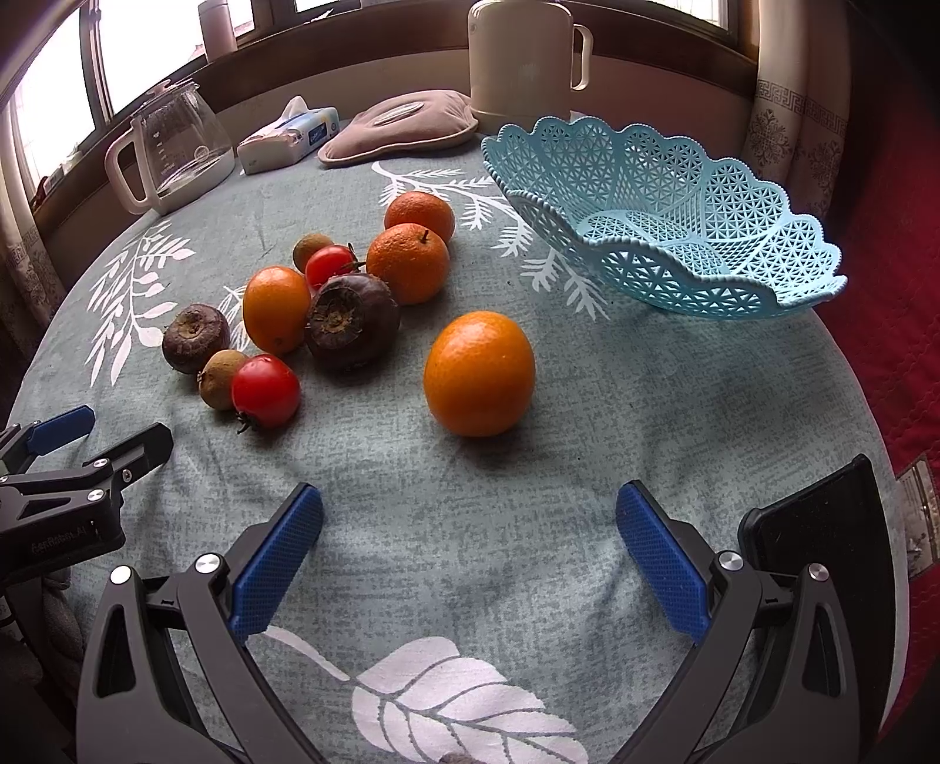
> How wide should I open the fingers to get around the orange seen at 481,362?
It's about 3.5 centimeters across.
